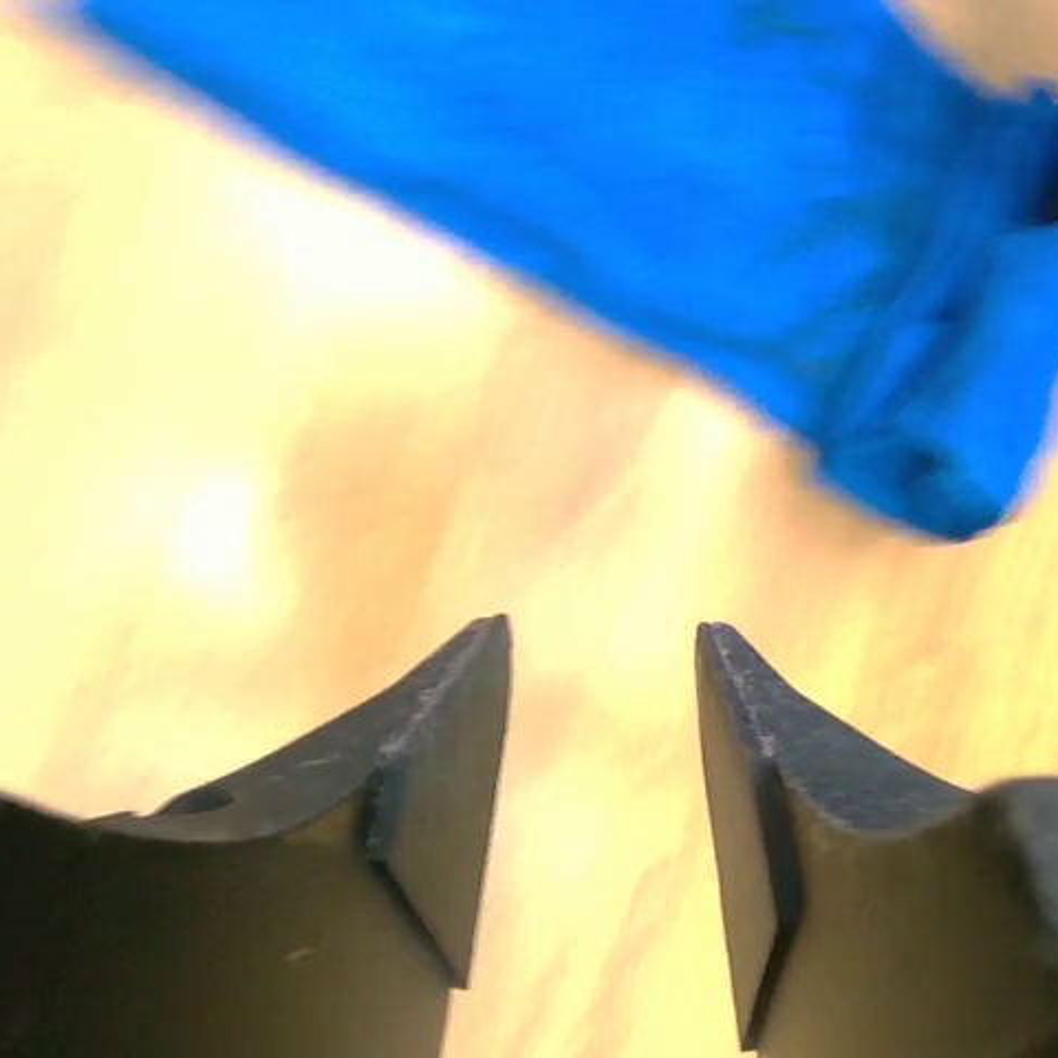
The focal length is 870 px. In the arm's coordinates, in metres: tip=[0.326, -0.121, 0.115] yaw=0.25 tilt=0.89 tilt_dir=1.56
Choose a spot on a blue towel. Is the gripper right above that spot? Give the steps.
Blue towel: pixel (765, 186)
Where the gripper would land: (505, 582)
Gap right in the picture ≈ 0.079 m
Gap up in the picture ≈ 0.119 m
Picture right, in the arm's axes = (cos(yaw), sin(yaw)) = (cos(0.25), sin(0.25)) = (0.969, 0.247)
Picture up, in the arm's axes = (-sin(yaw), cos(yaw)) = (-0.247, 0.969)
Move = gap right × picture right + gap up × picture up = 0.079 × (0.969, 0.247) + 0.119 × (-0.247, 0.969) = (0.047, 0.135) m
New position = tip + move = (0.326, -0.121) + (0.047, 0.135) = (0.373, 0.014) m
Length of the move = √(0.047² + 0.135²) = 0.143 m
Lined up (within 0.02 m)? 0.143 ≥ 0.02, so no
